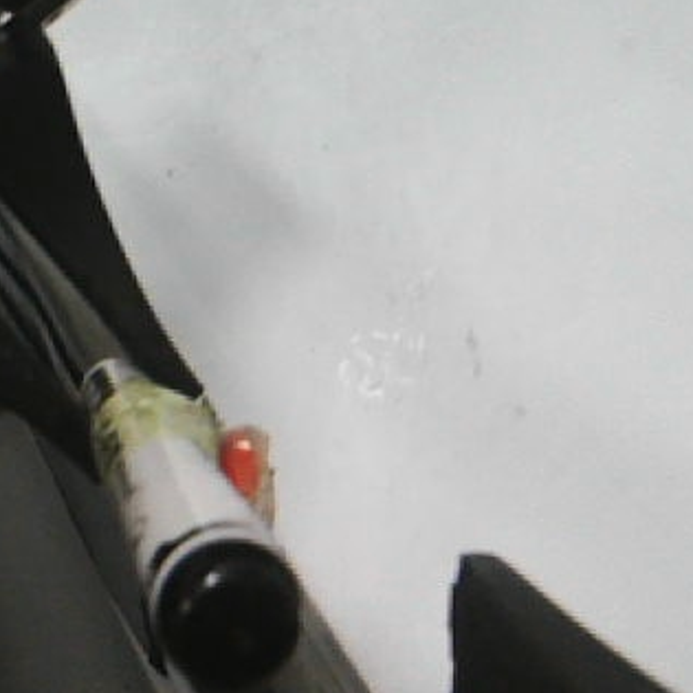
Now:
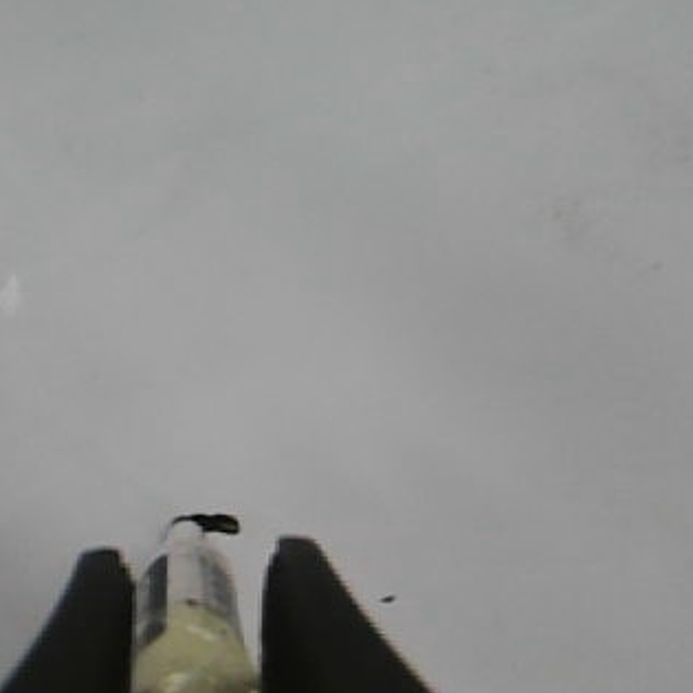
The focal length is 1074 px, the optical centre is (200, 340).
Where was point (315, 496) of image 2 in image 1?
out of view
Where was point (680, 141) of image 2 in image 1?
out of view
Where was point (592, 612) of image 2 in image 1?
out of view
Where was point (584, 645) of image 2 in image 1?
out of view
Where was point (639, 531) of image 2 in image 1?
out of view
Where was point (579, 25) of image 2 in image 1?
out of view
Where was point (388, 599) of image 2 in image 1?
out of view
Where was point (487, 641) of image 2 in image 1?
out of view
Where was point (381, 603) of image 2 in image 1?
out of view
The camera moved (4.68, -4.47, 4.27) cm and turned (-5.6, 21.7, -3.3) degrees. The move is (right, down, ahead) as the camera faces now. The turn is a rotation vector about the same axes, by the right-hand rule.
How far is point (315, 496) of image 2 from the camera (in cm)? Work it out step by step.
In image 1: out of view, so can't triangulate
Depth by eye: about 19.2 cm
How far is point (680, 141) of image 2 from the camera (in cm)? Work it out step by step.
In image 1: out of view, so can't triangulate
Depth by eye: about 18.7 cm
